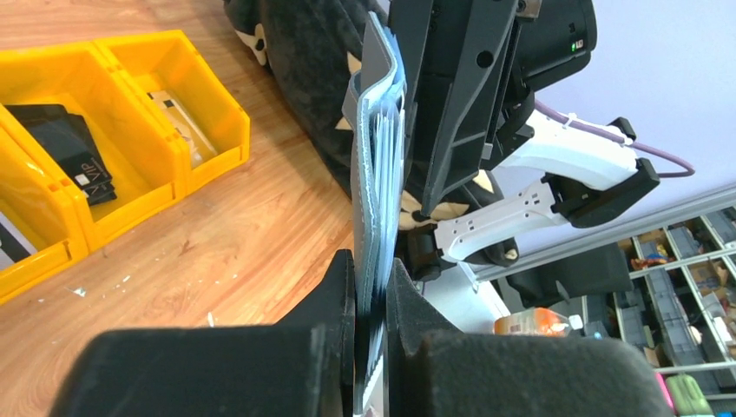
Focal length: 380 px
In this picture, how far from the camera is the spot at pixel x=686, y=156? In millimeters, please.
728 millimeters or so.

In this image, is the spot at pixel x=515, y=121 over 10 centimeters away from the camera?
yes

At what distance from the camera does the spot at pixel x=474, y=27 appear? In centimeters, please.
I'd estimate 16.5 centimeters.

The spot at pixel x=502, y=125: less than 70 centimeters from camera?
yes

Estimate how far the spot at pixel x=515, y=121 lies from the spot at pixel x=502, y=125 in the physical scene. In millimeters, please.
Estimated: 12 millimeters.

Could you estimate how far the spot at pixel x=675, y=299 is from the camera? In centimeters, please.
Around 408.7 centimeters.

